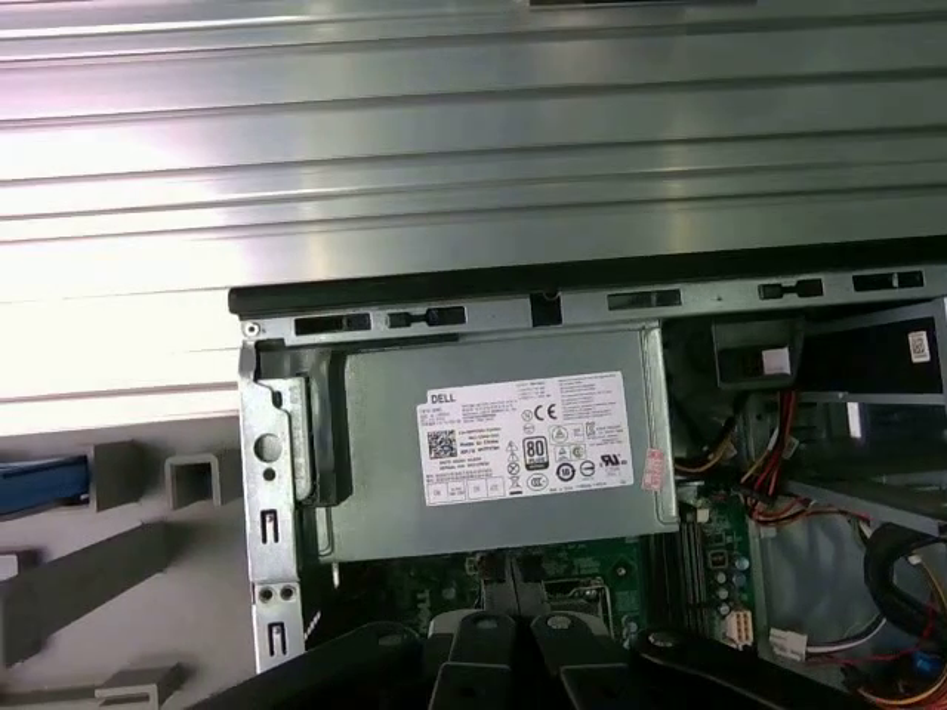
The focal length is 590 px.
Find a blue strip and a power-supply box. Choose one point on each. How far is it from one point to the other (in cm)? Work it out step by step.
Blue strip: at (43, 485), depth ≈ 29.2 cm
Power-supply box: at (503, 445), depth ≈ 21.6 cm
Difference across the image ≈ 23.0 cm
Depth difference = 29.2 − 21.6 = 7.6 cm
Straight-line distance = √(difference across the image² + depth difference²) = √(23.0² + 7.6²) = 24.2 cm
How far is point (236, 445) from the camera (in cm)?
36.5
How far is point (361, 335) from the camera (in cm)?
20.7
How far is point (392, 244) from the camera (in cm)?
37.8
